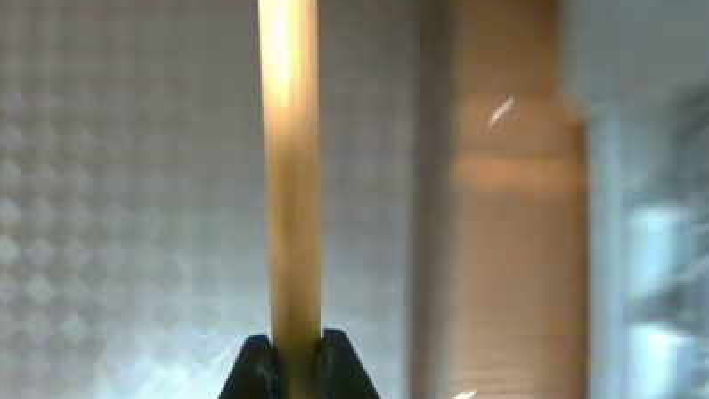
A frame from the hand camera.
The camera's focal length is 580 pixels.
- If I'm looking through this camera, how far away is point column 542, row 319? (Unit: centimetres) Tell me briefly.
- In camera coordinates, point column 542, row 319 has a depth of 26.7 cm.
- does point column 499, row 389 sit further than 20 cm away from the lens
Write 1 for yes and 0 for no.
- 1
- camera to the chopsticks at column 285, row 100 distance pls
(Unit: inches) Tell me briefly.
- Looking through the camera, the chopsticks at column 285, row 100 is about 3.2 in away.
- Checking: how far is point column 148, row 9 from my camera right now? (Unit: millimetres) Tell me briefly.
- Point column 148, row 9 sits 254 mm from the camera.
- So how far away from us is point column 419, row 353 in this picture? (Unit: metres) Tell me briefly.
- The distance between the lens and point column 419, row 353 is 0.263 m.
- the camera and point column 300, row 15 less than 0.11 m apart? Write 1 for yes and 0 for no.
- 1
